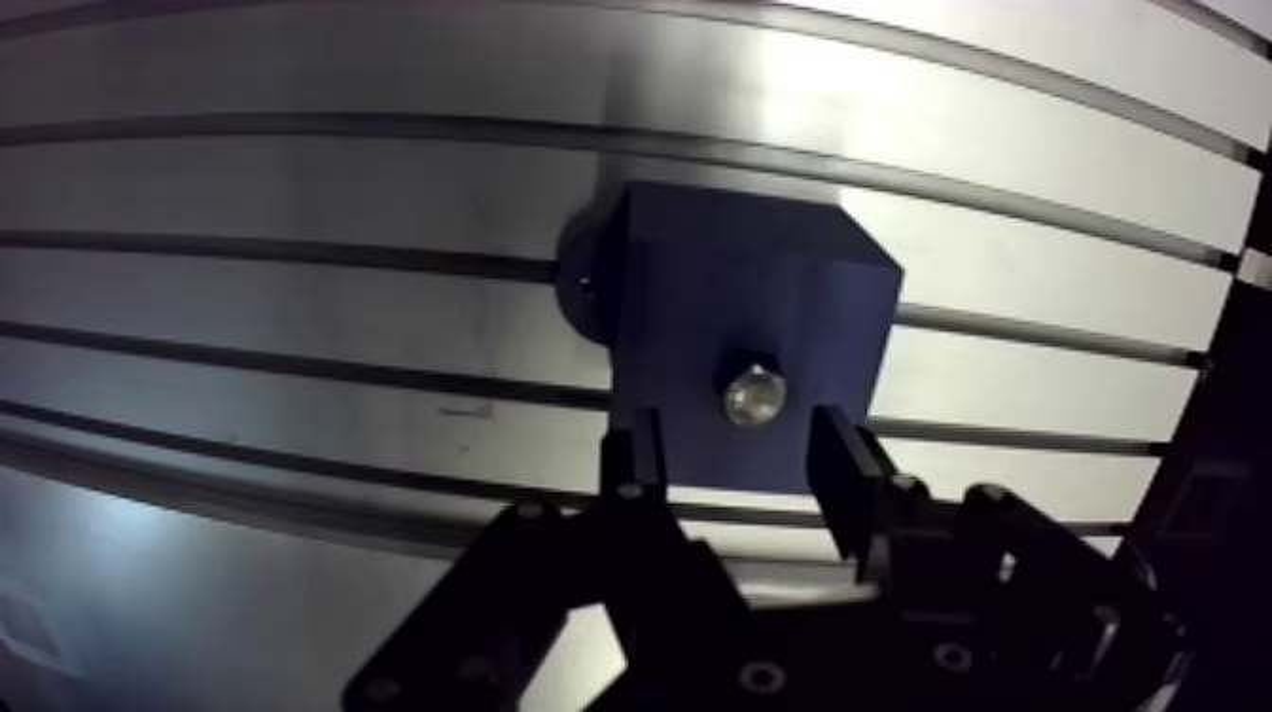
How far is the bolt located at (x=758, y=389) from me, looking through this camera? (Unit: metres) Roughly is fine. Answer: Roughly 0.19 metres
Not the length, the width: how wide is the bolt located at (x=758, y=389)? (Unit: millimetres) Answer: Roughly 18 millimetres
